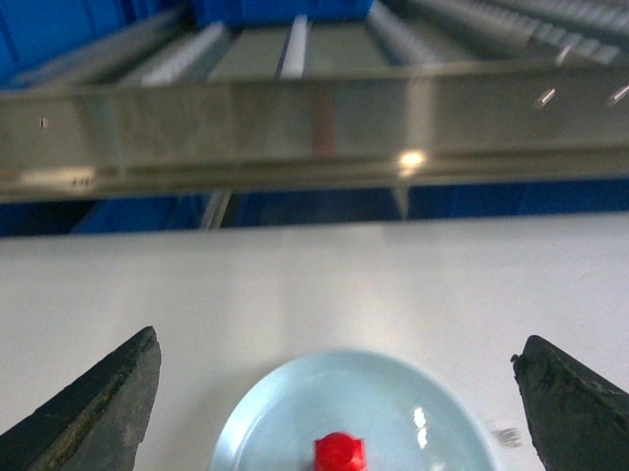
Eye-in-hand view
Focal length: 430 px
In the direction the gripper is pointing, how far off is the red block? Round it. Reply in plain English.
Looks like 3 inches.
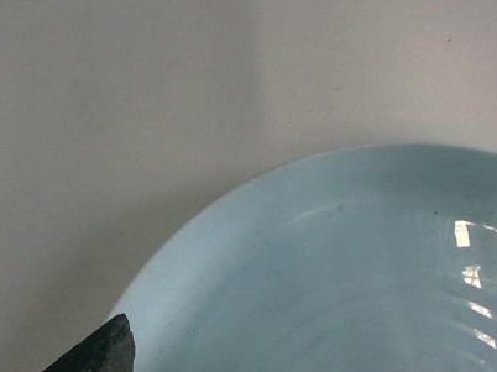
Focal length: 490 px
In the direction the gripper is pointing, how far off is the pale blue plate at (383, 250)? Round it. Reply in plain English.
Looks like 2 inches.
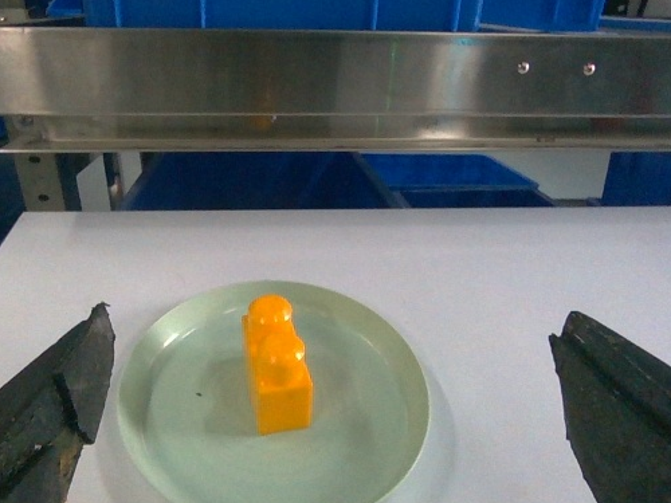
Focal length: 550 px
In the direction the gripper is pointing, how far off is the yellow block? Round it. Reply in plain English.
Looks like 5 inches.
